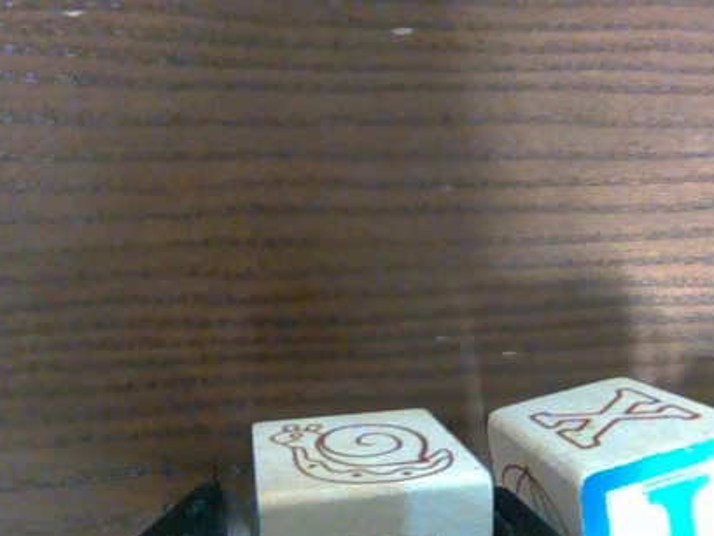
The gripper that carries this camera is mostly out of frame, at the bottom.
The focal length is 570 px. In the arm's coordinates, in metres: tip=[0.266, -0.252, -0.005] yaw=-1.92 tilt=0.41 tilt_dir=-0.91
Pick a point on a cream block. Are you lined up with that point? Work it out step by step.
Cream block: pixel (371, 524)
Where the gripper would land: (346, 516)
Gap right in the picture ≈ -0.001 m
Gap up in the picture ≈ 0.009 m
Picture right, in the arm's axes = (cos(yaw), sin(yaw)) = (cos(-1.92), sin(-1.92)) = (-0.342, -0.940)
Picture up, in the arm's axes = (-sin(yaw), cos(yaw)) = (0.940, -0.342)
Move = gap right · picture right + gap up · picture up = -0.001 · (-0.342, -0.940) + 0.009 · (0.940, -0.342) = (0.009, -0.002) m
Goal = tip + move = (0.266, -0.252) + (0.009, -0.002) = (0.275, -0.254) m
Length of the move = √(0.009² + (-0.002)²) = 0.009 m
Lined up (within 0.02 m)? 0.009 < 0.02, so yes
